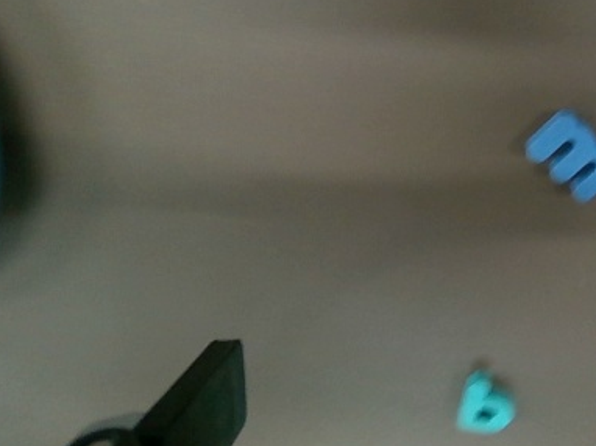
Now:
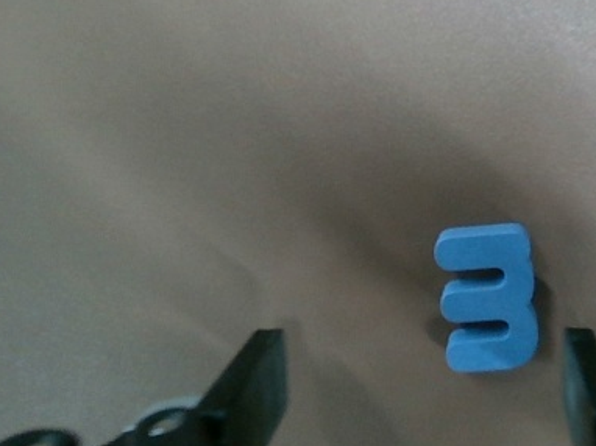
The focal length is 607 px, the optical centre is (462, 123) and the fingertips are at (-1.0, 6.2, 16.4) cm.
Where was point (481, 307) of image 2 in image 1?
[576, 162]
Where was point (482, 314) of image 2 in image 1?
[577, 166]
